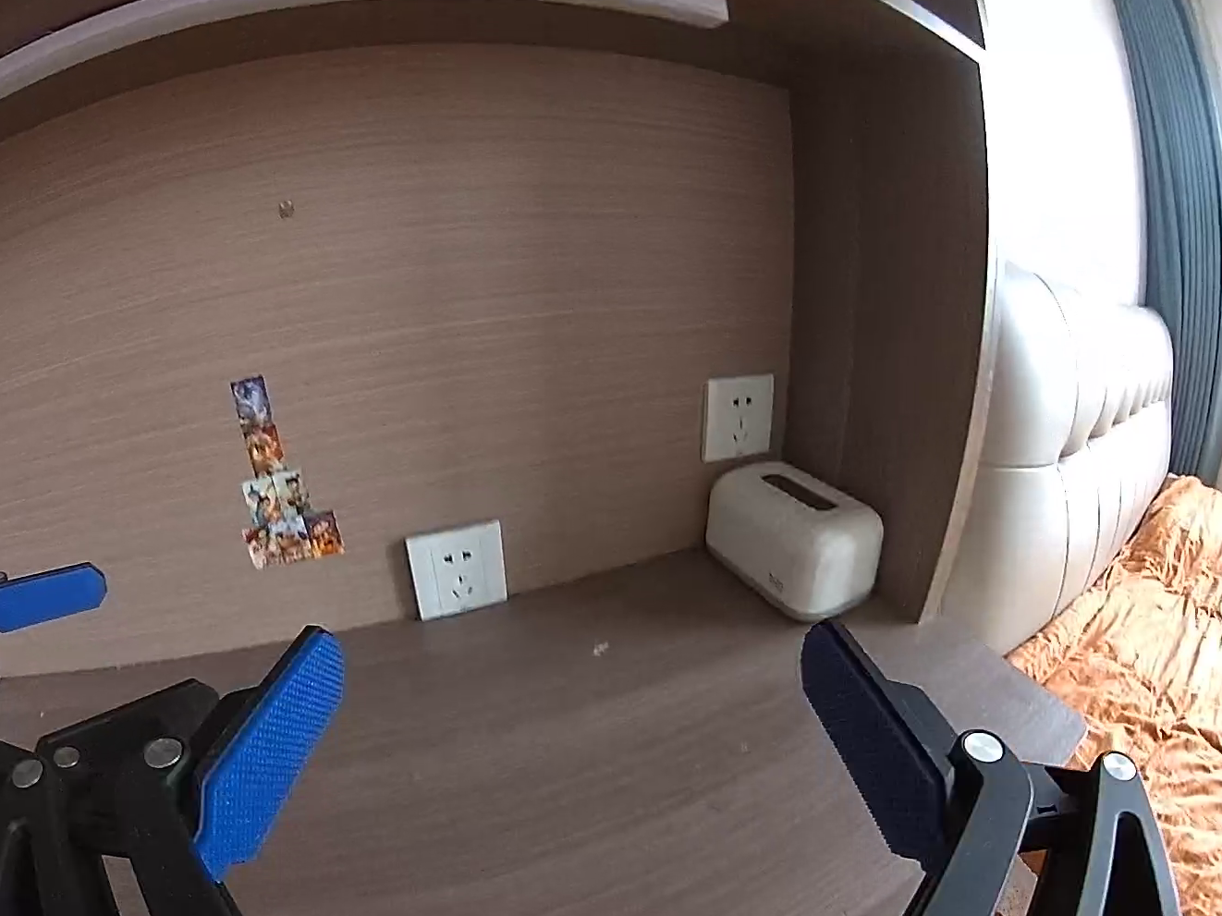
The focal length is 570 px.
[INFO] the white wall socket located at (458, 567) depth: 496 mm
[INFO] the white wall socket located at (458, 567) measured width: 84 mm
